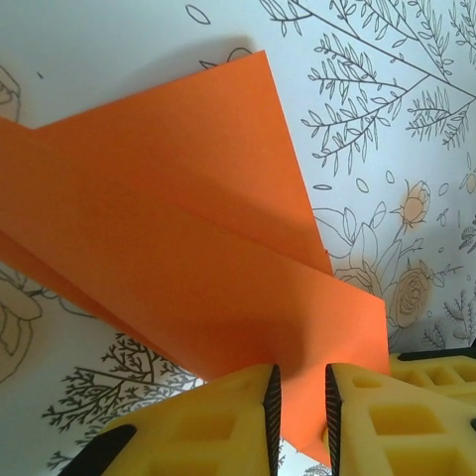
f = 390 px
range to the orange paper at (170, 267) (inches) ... 3
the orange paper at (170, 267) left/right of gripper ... left
